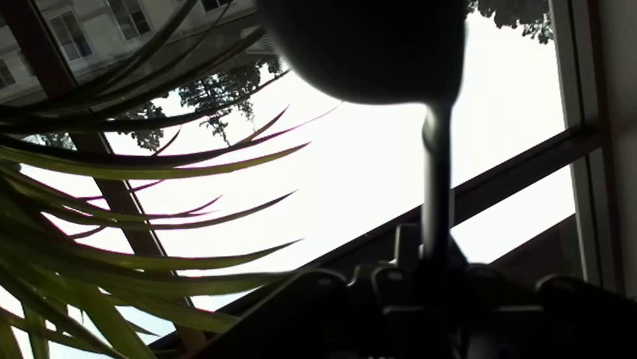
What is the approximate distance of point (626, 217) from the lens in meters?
1.250

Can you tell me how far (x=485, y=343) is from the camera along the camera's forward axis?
0.107m

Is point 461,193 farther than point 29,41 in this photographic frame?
Yes

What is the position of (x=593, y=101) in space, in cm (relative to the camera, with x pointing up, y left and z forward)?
(19.1, -67.4, 115.4)

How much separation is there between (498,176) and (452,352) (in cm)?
119.6

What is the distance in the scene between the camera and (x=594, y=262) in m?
1.442

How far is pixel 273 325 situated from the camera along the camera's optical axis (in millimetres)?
102

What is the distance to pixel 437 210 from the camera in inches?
5.06

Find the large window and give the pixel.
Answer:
[379, 173]

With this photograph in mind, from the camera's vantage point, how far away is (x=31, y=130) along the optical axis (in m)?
0.271

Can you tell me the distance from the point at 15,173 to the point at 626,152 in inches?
50.10

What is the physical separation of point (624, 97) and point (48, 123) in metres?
1.184

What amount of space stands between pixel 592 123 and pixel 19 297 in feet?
4.219

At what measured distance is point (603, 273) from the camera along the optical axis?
1.437m

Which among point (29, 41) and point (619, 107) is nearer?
point (29, 41)

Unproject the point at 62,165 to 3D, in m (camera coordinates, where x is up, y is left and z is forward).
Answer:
(0.008, 0.147, 0.276)

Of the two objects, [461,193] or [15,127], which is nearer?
[15,127]

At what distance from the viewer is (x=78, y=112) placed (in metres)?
0.268
